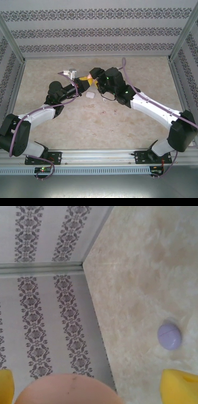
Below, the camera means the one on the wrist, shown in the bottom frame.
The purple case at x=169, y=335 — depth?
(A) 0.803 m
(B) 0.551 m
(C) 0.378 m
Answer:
C
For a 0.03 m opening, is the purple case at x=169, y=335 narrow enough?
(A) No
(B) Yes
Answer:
A
